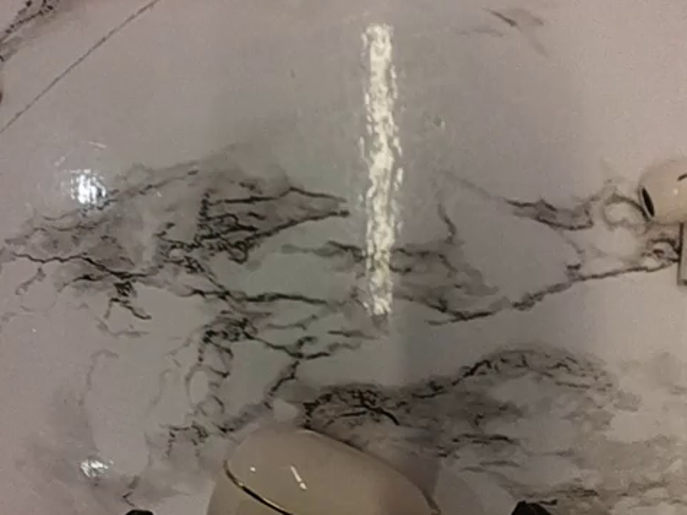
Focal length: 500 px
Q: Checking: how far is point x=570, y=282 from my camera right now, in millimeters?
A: 113 mm
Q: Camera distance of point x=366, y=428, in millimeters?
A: 121 mm
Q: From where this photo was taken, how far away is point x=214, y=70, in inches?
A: 5.0 in
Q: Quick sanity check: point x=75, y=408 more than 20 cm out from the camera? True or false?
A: false
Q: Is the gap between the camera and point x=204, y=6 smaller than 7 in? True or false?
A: true
